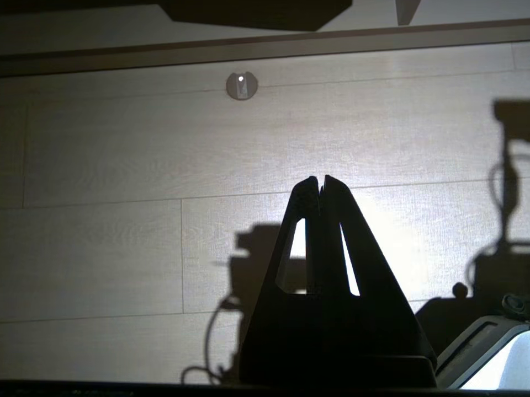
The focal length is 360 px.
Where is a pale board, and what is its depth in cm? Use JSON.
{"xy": [69, 262], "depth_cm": 63.1}
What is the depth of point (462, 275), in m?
0.61
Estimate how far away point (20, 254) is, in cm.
63.4
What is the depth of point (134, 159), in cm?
64.2
